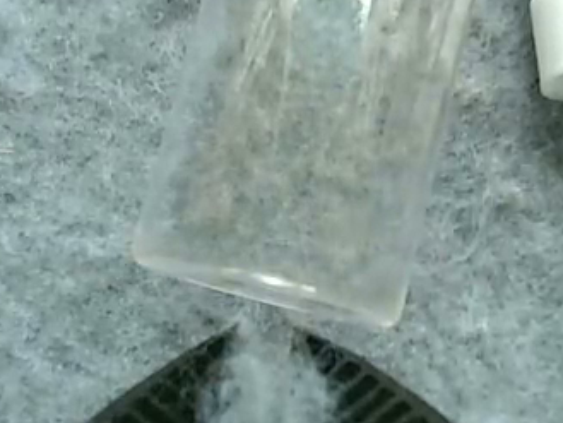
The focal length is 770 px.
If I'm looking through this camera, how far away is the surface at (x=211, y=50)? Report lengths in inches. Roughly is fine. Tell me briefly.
The distance from the camera to the surface at (x=211, y=50) is 6 in.
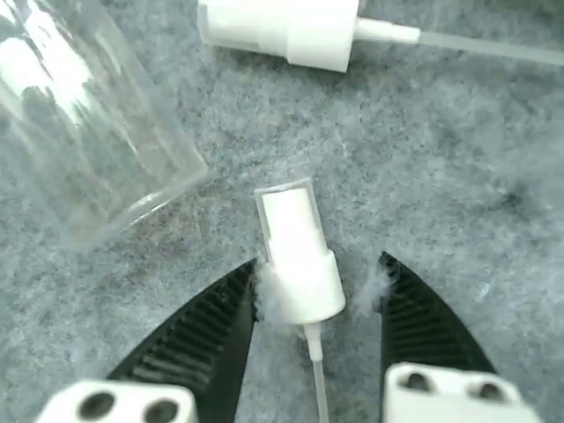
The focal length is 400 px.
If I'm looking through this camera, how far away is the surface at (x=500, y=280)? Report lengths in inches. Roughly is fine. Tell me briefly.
The distance from the camera to the surface at (x=500, y=280) is 5 in.
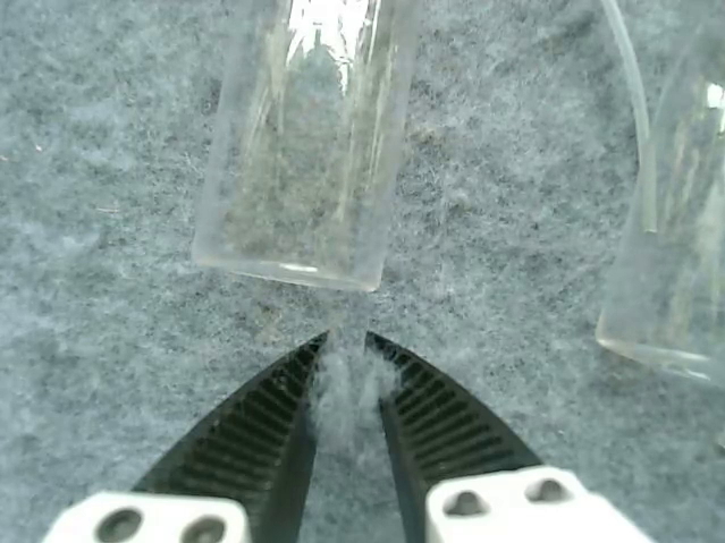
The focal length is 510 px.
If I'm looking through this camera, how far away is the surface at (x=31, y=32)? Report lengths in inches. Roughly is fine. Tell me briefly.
The distance from the camera to the surface at (x=31, y=32) is 6 in.
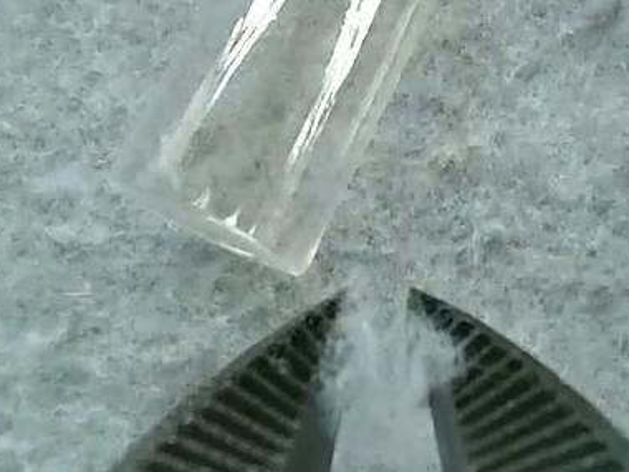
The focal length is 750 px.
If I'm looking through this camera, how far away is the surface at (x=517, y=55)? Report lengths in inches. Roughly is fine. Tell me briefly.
The distance from the camera to the surface at (x=517, y=55) is 7 in.
